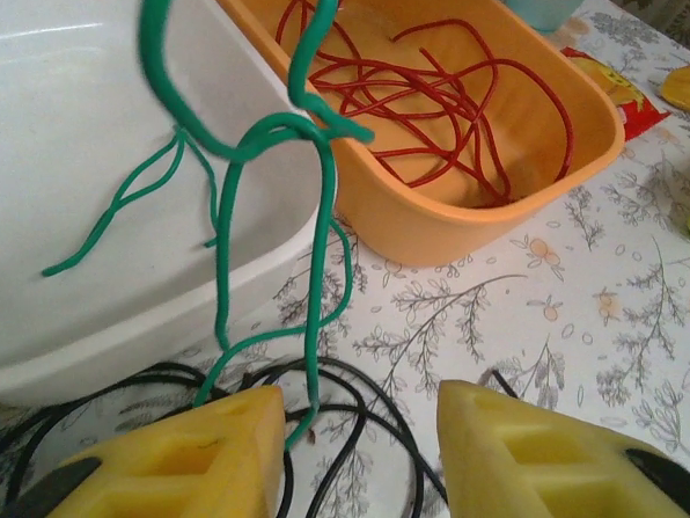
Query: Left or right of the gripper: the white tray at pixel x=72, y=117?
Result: left
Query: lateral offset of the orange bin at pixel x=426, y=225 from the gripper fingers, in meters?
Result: right by 0.029
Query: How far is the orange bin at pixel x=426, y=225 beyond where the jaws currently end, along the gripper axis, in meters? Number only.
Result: 0.105
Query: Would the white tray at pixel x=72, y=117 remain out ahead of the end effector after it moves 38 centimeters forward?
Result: no
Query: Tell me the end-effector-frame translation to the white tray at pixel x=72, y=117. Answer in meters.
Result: left by 0.154, up by 0.026 and forward by 0.177
